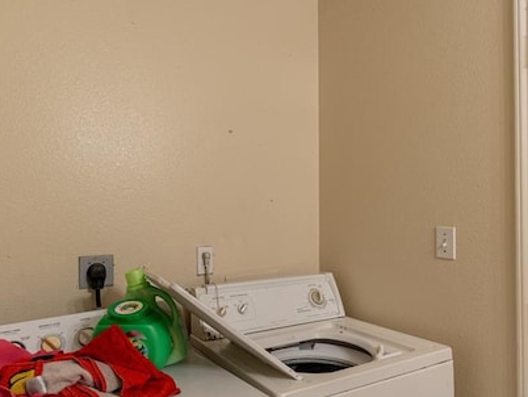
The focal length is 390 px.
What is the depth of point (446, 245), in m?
1.531
